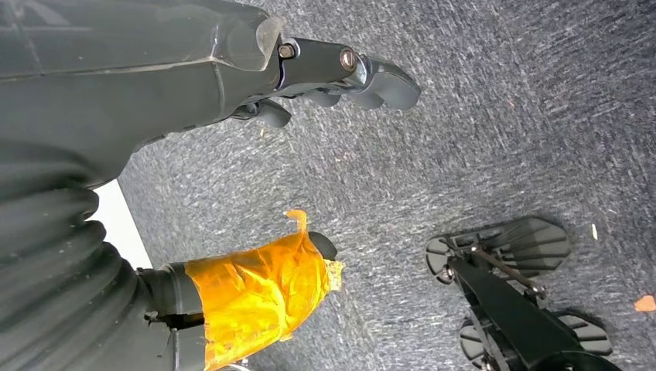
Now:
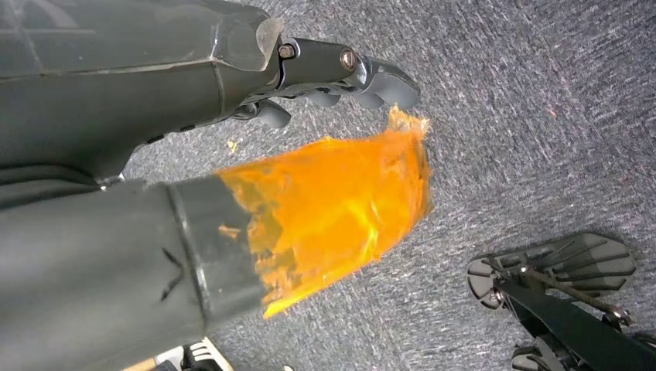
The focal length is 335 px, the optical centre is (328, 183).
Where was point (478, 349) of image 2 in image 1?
[432, 320]
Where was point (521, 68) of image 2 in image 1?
[486, 58]
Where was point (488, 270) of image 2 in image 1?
[444, 249]
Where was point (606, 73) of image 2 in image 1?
[560, 68]
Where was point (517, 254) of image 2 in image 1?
[471, 235]
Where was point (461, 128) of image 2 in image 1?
[428, 113]
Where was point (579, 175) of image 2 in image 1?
[531, 164]
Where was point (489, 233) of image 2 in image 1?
[448, 214]
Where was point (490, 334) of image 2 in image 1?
[444, 307]
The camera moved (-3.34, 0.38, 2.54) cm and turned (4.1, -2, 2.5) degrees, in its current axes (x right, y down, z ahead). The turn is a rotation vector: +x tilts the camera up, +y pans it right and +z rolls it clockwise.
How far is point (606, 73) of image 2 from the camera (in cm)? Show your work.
Match in image 1: (560, 68)
Lens distortion: small
Corrected for the turn = (560, 68) rotated by (-4.1, 2, -2.5) degrees = (567, 82)
Disparity in x = 567 - 606 = -39 px
Pixels from centre = 567 - 328 = 239 px
Depth = (focal length * move right - pixels from centre * move ahead) / disparity = (335 * (-3.34) - 239 * 2.54) / (-39) = (-1118.9 - 607.06) / (-39) = -1725.96 / (-39) = 44.3 cm
